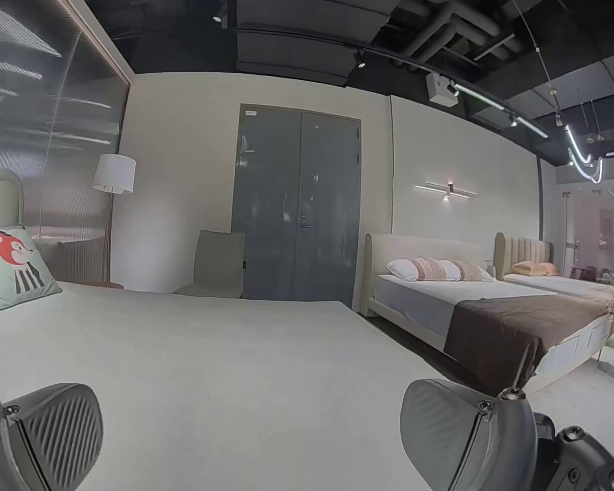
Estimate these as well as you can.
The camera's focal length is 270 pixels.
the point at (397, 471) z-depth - 0.31 metres.
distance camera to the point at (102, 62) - 1.77 metres.
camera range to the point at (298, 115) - 2.96 metres.
